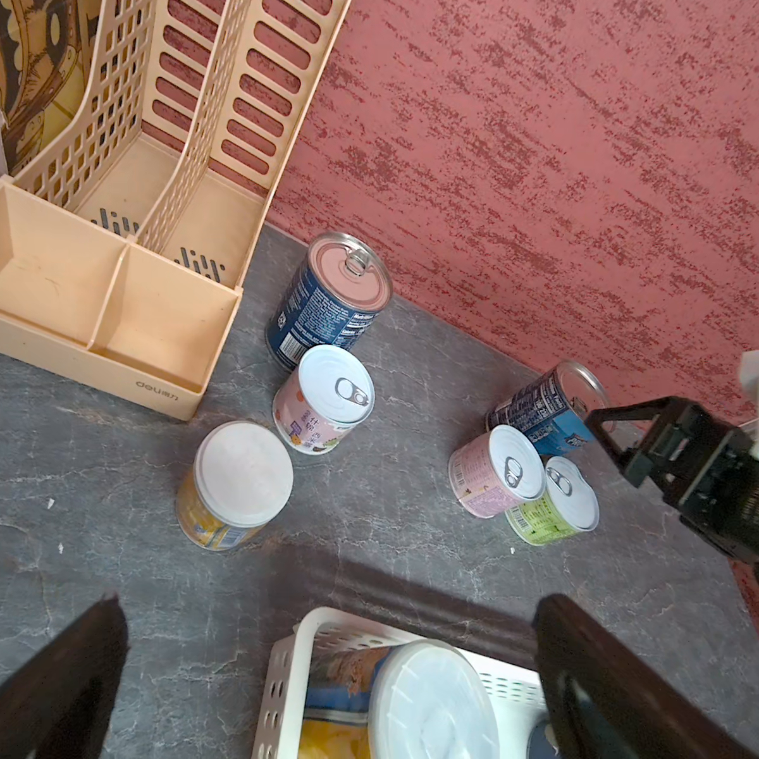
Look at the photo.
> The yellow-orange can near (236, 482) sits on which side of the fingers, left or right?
left
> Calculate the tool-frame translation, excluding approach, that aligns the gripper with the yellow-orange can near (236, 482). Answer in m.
0.059 left, 0.092 down
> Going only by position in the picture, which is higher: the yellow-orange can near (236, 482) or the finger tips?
the yellow-orange can near (236, 482)
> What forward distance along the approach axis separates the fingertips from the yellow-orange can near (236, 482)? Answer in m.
0.152
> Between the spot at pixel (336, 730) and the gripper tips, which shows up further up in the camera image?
the gripper tips
